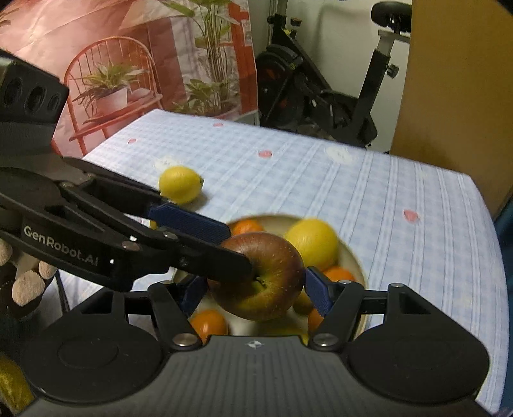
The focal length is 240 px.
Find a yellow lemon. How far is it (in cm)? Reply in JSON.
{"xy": [180, 184], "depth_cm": 31.1}
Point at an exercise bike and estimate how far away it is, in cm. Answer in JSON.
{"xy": [296, 96], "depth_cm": 110.1}
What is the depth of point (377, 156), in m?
0.401
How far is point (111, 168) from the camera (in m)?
0.449
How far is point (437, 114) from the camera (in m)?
0.353
